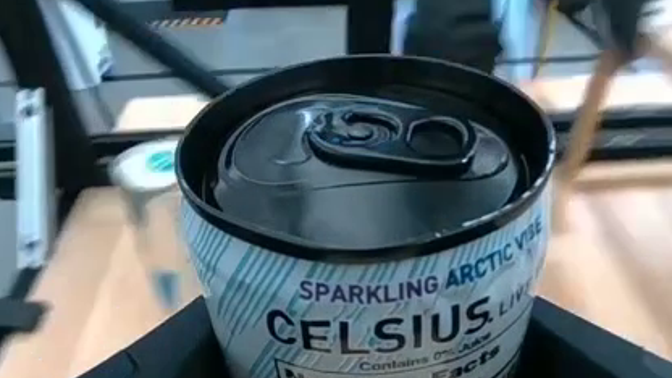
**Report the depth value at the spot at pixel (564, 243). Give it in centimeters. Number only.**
43.7

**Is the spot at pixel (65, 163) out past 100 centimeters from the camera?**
nope

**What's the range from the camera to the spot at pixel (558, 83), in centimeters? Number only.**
65.3

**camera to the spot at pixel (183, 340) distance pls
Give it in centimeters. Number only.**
7.7

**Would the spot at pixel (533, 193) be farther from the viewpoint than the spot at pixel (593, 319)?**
nope

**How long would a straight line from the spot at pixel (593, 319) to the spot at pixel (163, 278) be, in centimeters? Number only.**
30.1

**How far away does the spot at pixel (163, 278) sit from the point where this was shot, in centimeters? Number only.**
33.5

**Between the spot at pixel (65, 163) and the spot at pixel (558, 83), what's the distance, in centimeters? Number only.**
56.1

